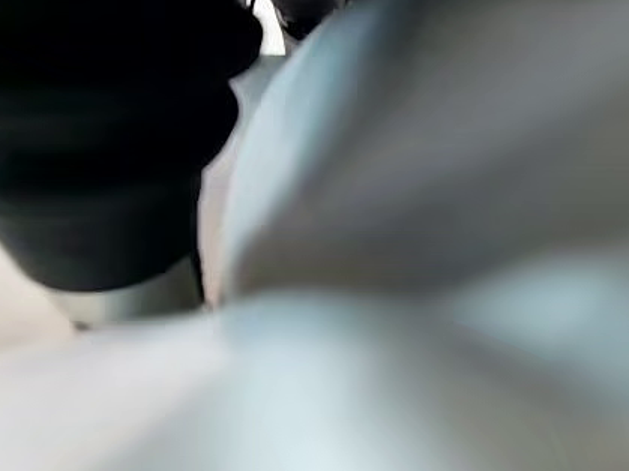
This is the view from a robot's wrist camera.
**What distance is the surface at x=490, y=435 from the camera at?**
3.8 in

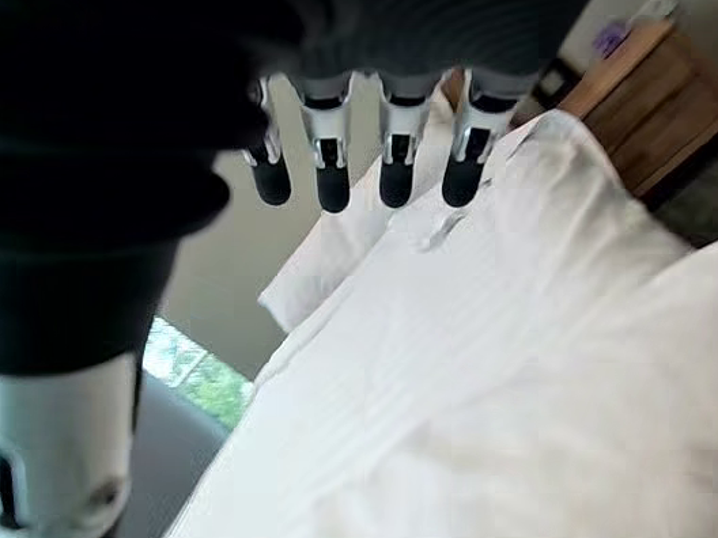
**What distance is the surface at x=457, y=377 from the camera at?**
19.3 in

